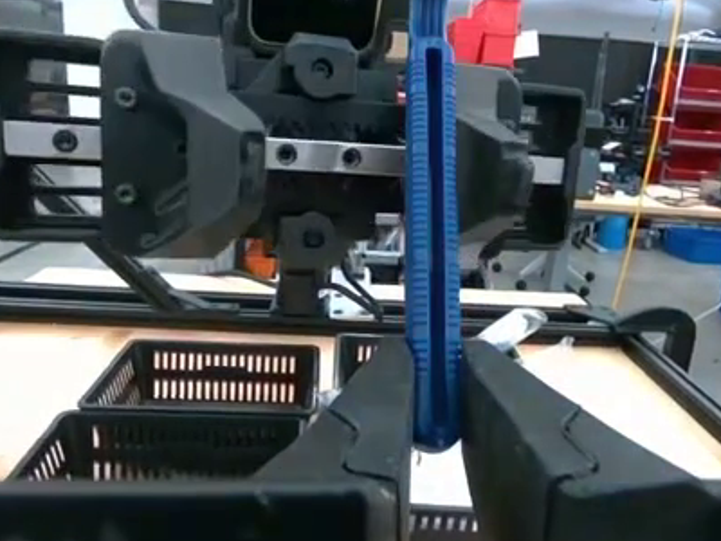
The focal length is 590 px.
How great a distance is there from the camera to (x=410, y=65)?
0.376 feet

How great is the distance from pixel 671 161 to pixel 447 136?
12.799ft

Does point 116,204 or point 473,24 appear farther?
point 473,24

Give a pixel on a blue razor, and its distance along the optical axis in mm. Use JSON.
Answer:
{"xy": [433, 204], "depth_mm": 110}

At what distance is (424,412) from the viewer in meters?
0.10

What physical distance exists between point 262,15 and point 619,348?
0.59 m

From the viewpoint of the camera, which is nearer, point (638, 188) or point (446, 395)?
point (446, 395)

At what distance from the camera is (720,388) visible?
242.0cm

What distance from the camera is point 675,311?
0.65 metres

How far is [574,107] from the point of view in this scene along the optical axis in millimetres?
195

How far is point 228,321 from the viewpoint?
2.063ft

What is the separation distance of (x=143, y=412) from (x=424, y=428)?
12.73 inches

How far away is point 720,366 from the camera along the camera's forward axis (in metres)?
2.62

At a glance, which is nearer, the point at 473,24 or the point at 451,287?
the point at 451,287

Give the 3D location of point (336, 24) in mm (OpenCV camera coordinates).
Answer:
(-8, -82, 190)

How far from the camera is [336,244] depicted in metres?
0.19

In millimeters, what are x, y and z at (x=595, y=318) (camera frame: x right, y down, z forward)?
(276, 56, 675)
